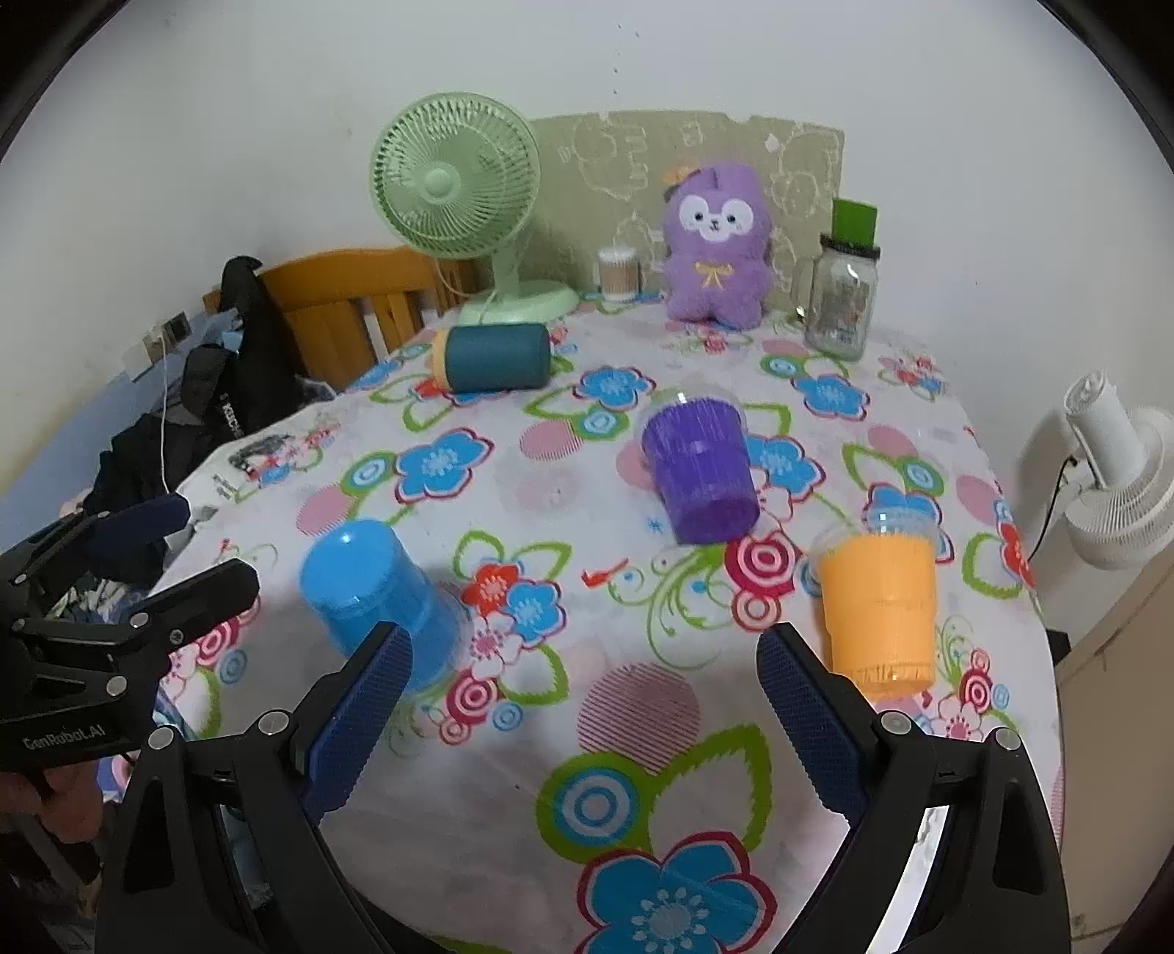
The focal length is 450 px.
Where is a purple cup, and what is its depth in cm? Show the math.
Location: (695, 445)
Edges: (686, 401), (713, 542)
Span in the image = √((713 − 686)² + (542 − 401)²) = 144 px
True span ≈ 8.7 cm
Depth = focal length × true span / span in the image = 450 × 8.7 / 144 = 27.2 cm
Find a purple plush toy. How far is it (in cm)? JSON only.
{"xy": [719, 276], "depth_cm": 47.4}
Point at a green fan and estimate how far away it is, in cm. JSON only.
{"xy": [454, 164], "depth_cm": 37.1}
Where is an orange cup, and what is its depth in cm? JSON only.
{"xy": [874, 574], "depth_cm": 17.5}
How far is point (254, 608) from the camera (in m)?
0.261
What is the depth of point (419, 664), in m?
0.203
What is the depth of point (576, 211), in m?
0.569
